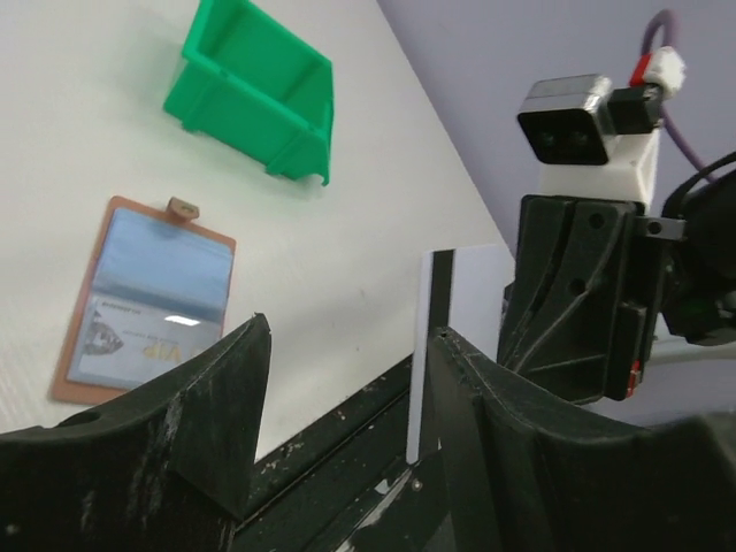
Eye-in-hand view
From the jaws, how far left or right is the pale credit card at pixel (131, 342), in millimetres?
159 millimetres left
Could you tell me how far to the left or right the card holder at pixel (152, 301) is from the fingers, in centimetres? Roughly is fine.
15 centimetres left
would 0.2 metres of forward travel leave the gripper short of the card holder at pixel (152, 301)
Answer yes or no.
no
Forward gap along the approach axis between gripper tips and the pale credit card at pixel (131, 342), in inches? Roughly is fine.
3 inches
